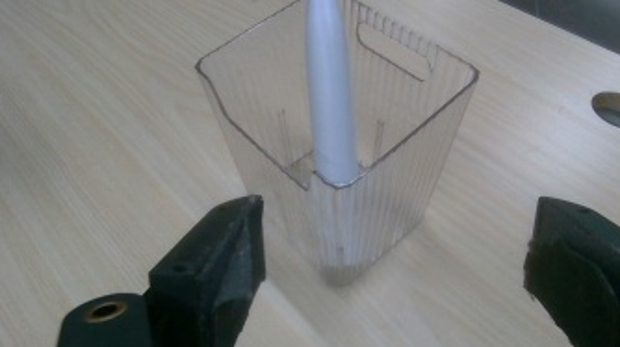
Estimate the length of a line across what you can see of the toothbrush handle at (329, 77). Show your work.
Real span ≈ 2.3 cm
Opposite edges: (306, 80), (349, 76)
Apparent span = √((349 − 306)² + (80 − 76)²) = 43 px
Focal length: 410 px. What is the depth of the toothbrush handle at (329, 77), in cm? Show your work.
Distance = focal length × real span / apparent span = 410 × 2.3 / 43 = 21.9 cm
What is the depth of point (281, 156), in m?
0.284
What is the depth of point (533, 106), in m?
0.351
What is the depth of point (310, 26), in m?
0.215
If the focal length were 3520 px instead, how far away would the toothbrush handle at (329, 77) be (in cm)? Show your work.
Distance = focal length × real span / apparent span = 3520 × 2.3 / 43 = 188.3 cm
